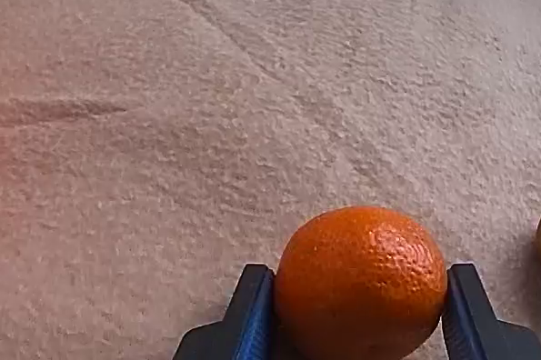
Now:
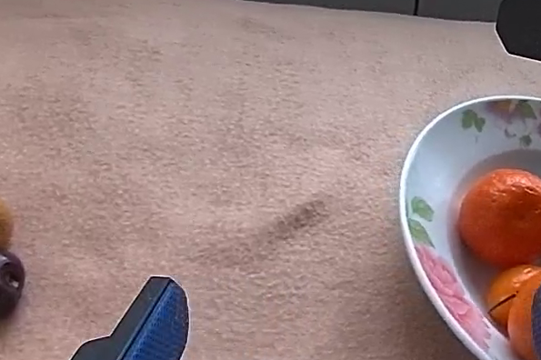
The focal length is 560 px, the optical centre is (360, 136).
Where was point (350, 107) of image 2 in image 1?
out of view
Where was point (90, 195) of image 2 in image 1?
out of view
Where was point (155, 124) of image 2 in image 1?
out of view
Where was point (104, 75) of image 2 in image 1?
out of view
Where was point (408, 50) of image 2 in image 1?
out of view
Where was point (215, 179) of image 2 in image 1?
out of view
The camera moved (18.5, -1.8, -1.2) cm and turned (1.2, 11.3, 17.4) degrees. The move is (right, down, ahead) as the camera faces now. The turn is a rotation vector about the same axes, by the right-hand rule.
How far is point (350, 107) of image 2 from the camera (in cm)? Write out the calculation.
Same point in image 1: out of view, so can't triangulate
Depth by eye ≈ 29.1 cm
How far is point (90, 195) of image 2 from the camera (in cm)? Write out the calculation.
Same point in image 1: out of view, so can't triangulate
Depth by eye ≈ 21.1 cm
